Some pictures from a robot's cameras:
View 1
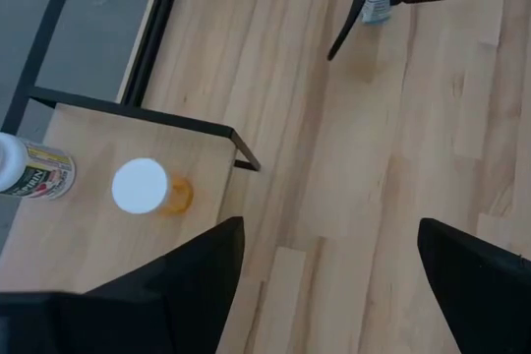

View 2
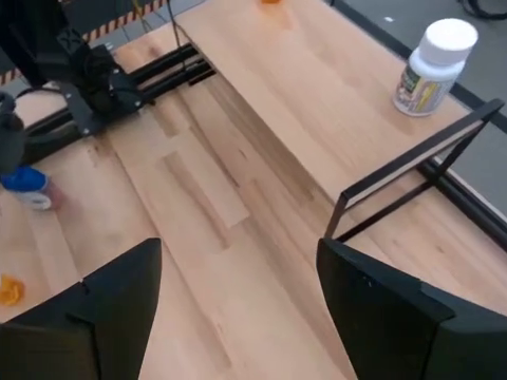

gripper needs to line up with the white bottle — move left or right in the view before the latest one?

left

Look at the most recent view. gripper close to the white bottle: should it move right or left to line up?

right

